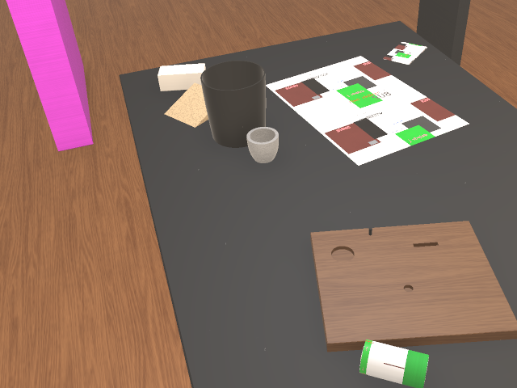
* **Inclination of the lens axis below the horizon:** 38 deg
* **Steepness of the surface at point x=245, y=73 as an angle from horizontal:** 88 deg
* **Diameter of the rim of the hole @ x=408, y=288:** 1.1 cm
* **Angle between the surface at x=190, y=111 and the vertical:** 72 deg
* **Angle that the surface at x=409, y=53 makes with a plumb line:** 90 deg
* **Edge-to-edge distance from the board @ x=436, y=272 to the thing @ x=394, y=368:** 0.5 cm
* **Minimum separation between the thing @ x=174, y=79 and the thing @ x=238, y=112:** 9.8 cm
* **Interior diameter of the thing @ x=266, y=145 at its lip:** 3.8 cm
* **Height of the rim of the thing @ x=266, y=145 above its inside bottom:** 3.1 cm
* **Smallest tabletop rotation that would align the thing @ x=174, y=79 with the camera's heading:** 87 deg
